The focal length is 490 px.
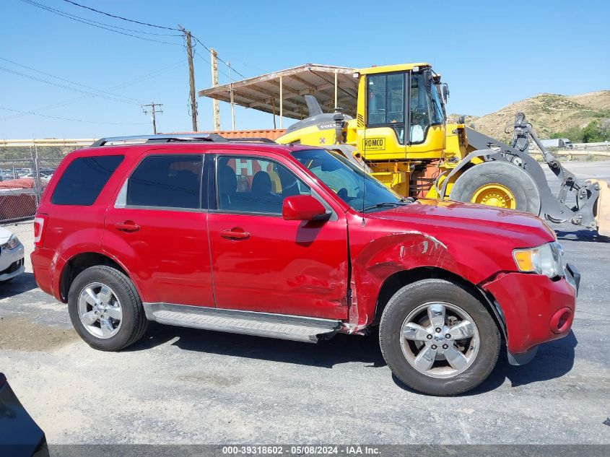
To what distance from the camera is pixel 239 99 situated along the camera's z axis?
18.8m

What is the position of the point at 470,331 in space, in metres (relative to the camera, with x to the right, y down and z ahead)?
(1.20, 0.75, 3.54)

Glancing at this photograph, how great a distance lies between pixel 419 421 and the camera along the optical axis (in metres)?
3.32

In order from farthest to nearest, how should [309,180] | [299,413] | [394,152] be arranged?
1. [394,152]
2. [309,180]
3. [299,413]

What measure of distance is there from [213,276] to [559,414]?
2.83 meters

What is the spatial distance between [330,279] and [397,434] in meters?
1.23

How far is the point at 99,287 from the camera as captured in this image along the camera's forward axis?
15.5ft

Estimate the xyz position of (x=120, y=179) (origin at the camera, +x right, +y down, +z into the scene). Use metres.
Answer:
(-1.77, -0.47, 4.71)

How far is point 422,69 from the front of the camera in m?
8.77

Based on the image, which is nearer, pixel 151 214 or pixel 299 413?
pixel 299 413

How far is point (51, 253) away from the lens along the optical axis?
4883 millimetres

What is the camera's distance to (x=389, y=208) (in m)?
4.26

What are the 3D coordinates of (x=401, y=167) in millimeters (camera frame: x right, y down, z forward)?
(1897, -1204, 9594)

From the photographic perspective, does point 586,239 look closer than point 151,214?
No

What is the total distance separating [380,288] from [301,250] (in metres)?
0.69

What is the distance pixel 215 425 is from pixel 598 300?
4716 mm

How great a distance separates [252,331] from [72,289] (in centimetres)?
199

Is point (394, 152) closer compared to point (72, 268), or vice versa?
point (72, 268)

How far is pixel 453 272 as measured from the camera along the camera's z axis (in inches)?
139

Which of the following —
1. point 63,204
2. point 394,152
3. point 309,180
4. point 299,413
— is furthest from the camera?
point 394,152

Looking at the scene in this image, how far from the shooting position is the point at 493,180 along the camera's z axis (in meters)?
8.59

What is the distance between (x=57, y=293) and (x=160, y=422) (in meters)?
2.23

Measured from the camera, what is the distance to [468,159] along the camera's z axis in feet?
28.9
